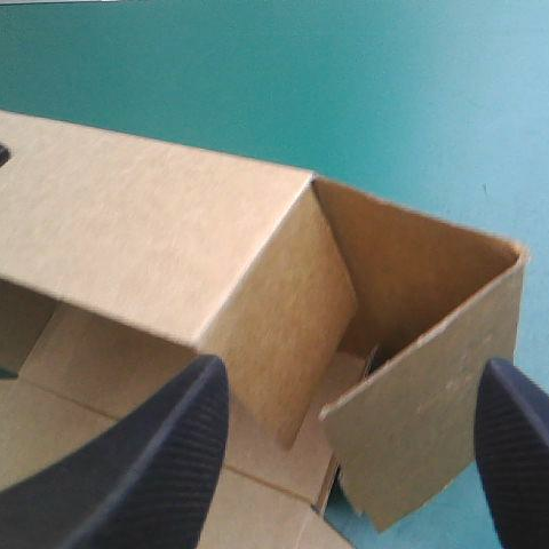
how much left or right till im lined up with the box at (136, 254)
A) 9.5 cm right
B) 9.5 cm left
B
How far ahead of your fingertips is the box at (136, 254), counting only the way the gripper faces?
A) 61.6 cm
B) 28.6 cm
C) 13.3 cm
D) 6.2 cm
C
